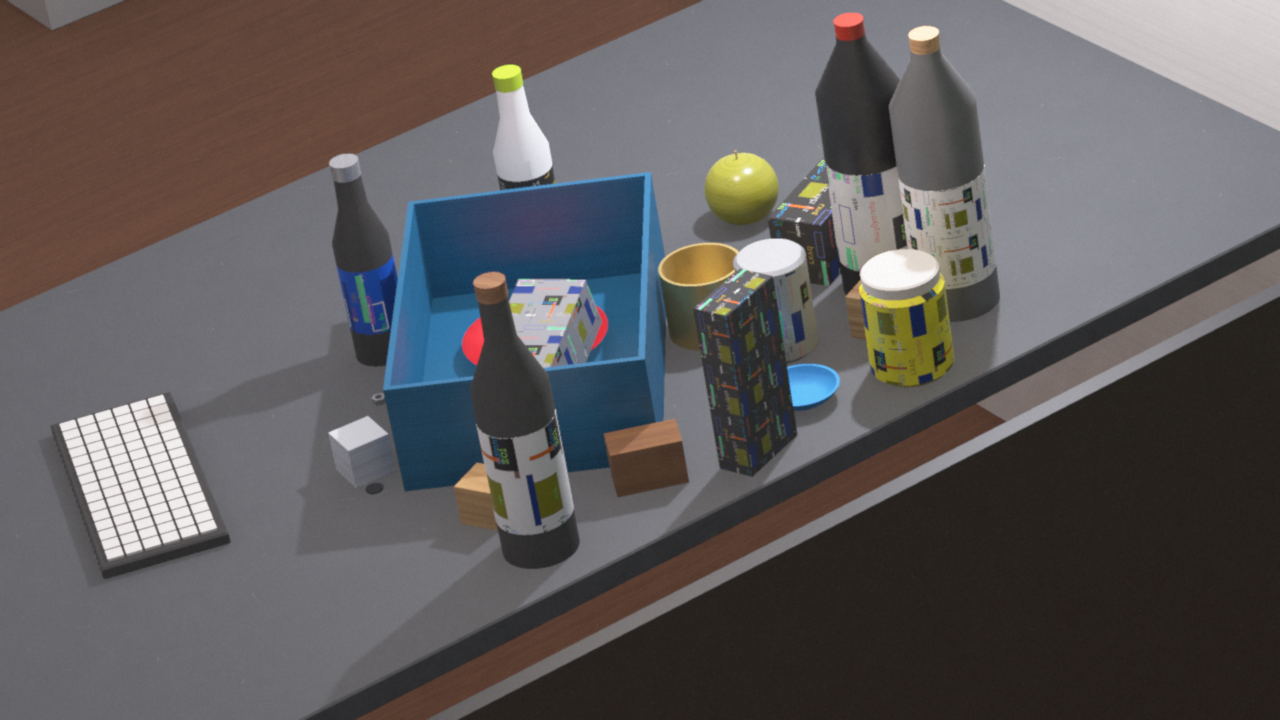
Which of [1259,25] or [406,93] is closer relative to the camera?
[1259,25]

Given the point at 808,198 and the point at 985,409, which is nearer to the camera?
the point at 808,198

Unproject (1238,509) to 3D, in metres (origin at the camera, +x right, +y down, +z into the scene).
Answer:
(0.585, 0.146, 4.108)

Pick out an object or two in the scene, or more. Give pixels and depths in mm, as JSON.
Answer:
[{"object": "jar", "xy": [906, 318], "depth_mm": 4169}, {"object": "box", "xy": [745, 372], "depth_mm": 4071}]

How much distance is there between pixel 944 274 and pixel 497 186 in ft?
2.11

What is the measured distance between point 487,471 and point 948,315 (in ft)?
1.71

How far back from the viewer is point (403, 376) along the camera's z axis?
4233 mm

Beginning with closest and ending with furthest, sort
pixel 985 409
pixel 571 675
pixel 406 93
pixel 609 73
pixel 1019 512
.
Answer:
pixel 571 675
pixel 1019 512
pixel 609 73
pixel 985 409
pixel 406 93

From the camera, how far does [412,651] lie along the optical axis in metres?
3.95

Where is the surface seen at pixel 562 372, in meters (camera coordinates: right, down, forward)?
(-0.076, 0.012, 4.117)

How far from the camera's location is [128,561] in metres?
4.13

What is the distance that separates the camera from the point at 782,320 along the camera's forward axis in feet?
13.98

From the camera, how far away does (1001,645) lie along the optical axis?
157.04 inches

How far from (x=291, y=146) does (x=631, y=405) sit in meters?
2.20

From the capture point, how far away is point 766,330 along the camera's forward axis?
13.407 feet

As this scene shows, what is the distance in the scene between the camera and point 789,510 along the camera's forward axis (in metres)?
5.21

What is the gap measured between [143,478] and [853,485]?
1247 millimetres

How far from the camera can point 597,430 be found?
13.618 feet
